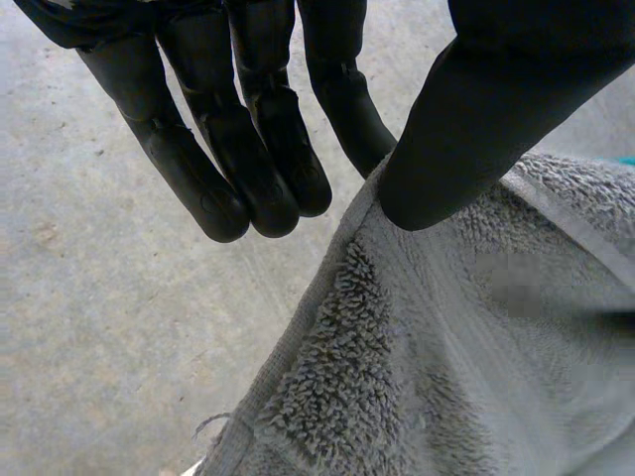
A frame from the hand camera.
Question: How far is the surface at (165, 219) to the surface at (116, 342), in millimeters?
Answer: Just about 194 millimeters.

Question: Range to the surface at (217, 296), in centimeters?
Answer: It's roughly 63.1 centimeters from the lens.

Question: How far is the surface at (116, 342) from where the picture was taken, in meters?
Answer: Somewhere near 0.567 meters.

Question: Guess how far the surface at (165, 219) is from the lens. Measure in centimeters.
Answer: Maybe 59.0 centimeters.

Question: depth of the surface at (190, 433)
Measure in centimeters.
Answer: 62.1 centimeters from the camera.

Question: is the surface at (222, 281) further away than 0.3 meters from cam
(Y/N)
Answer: Y

